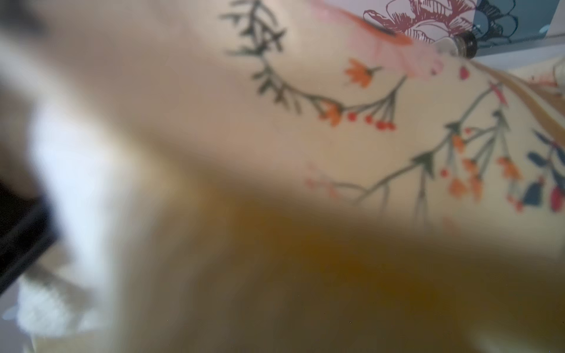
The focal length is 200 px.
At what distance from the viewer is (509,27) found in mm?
317

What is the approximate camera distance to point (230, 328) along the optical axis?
9.2cm

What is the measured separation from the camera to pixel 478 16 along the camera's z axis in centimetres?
32.2

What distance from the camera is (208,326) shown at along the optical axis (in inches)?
2.64

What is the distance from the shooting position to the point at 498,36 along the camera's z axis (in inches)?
13.00

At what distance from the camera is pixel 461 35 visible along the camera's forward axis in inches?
12.29

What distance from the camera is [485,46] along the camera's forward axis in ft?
1.135

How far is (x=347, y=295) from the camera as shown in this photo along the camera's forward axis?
10.5 cm

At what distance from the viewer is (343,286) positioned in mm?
106

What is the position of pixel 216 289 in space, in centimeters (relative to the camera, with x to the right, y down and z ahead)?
(-3.3, 5.5, 10.2)
